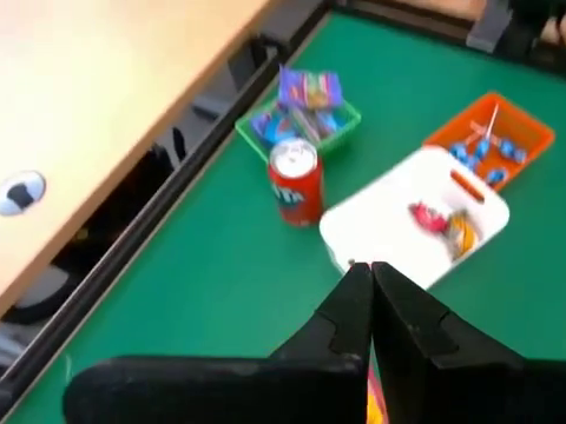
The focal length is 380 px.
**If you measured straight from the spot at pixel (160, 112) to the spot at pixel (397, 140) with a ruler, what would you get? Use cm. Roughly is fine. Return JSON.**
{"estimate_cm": 39}

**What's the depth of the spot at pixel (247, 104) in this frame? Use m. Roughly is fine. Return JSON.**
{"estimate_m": 0.65}

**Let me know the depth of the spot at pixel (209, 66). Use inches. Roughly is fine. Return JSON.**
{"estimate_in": 27}

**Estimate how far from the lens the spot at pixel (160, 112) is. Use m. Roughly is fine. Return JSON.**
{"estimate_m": 0.64}

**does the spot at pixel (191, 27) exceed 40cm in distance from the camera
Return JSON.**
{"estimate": true}

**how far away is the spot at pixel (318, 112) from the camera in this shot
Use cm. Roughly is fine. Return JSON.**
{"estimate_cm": 56}

